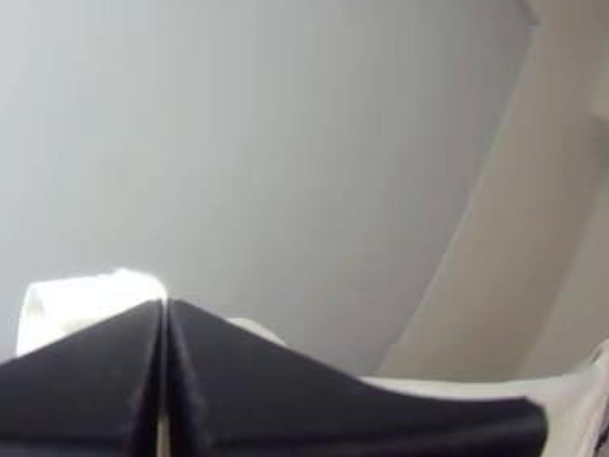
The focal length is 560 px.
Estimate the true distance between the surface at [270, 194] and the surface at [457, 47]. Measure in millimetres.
594 millimetres.
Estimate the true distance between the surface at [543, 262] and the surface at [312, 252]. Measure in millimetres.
1133 millimetres.
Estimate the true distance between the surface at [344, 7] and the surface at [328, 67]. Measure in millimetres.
117 millimetres.
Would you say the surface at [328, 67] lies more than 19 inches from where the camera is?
Yes.
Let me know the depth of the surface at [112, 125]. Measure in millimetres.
747 millimetres.
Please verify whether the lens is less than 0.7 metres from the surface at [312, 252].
No.
